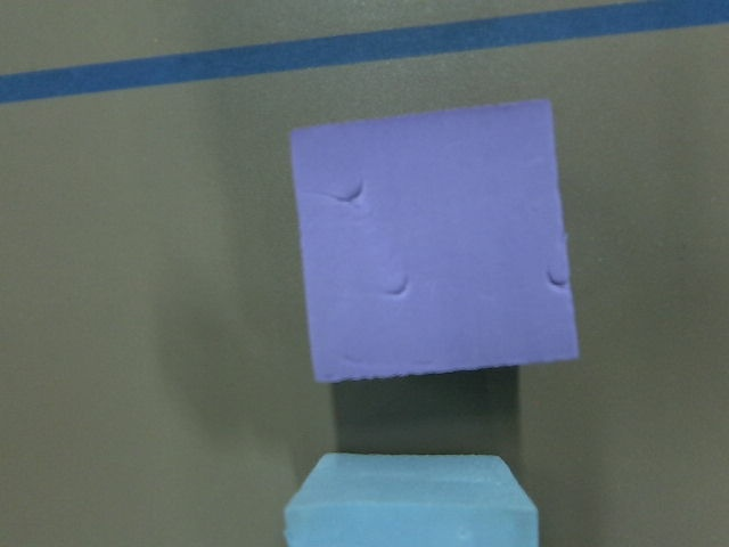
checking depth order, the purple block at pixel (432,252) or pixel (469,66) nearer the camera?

The purple block at pixel (432,252).

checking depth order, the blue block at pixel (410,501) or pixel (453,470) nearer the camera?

The blue block at pixel (410,501).

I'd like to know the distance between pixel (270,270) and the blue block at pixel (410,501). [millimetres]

~91 mm

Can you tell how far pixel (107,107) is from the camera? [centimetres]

That's 19 cm.

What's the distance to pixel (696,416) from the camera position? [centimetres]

Estimated at 18 cm.

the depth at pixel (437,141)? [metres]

It's 0.12 m away.

